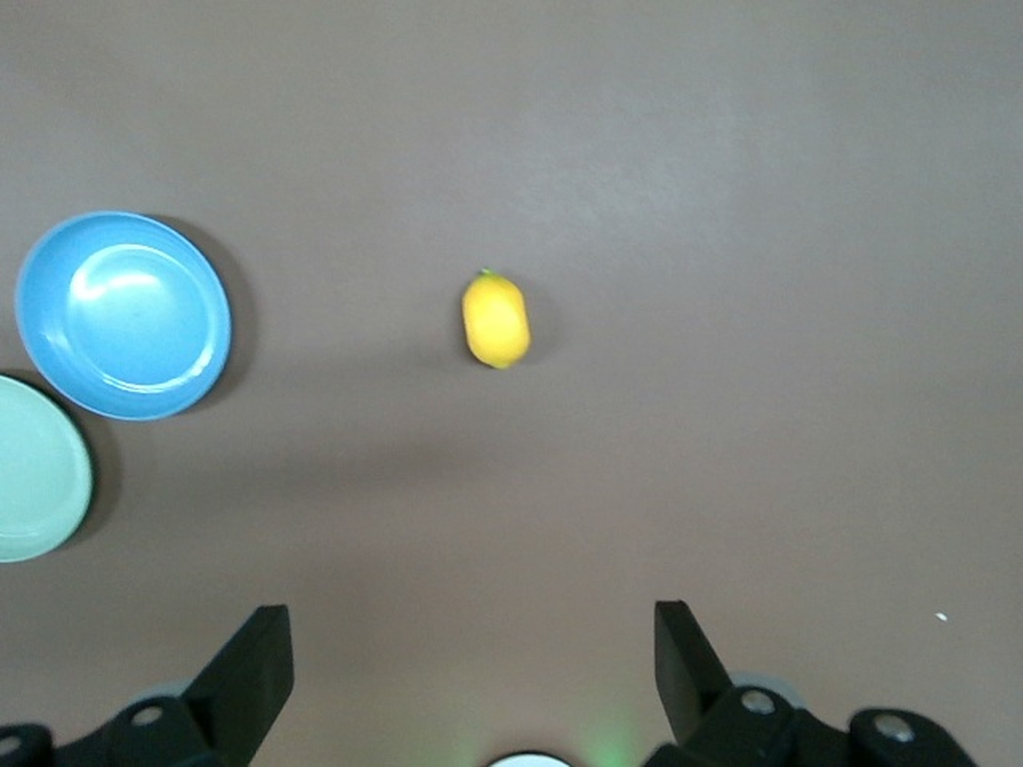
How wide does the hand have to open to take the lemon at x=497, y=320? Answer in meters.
About 0.061 meters
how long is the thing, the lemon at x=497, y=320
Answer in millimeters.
About 91 millimeters
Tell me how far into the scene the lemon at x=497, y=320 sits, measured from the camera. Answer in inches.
About 21.6 inches
